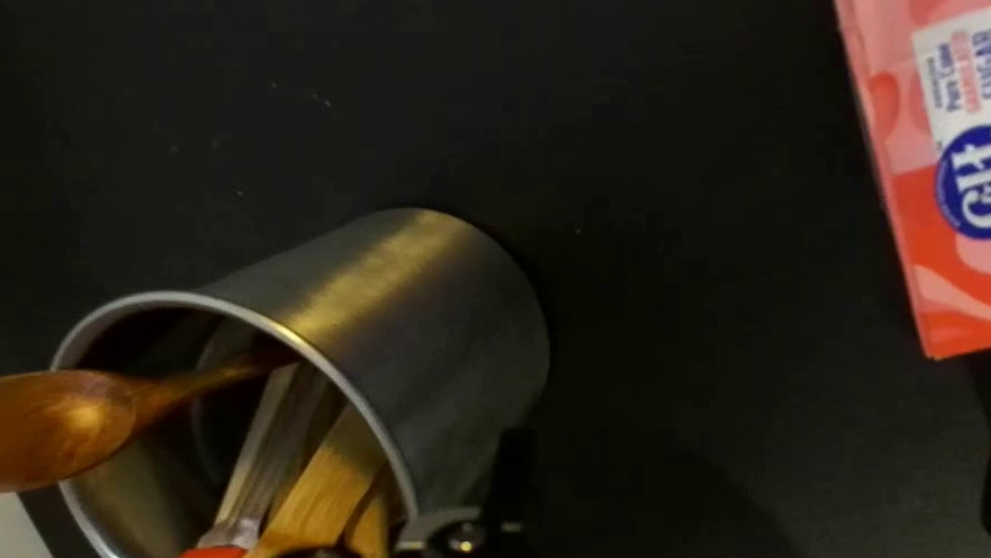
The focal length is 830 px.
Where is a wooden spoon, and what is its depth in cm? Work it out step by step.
Location: (24, 429)
Edges: (90, 370), (100, 463)
Apparent size = sqrt((100 - 90)^2 + (463 - 370)^2) = 94 px
Actual size ≈ 3.0 cm
Distance from the camera = focal length * actual size / apparent size = 830 * 3.0 / 94 = 26.5 cm
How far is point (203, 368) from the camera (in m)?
0.298
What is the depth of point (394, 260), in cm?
32.1
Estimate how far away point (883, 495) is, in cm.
39.5
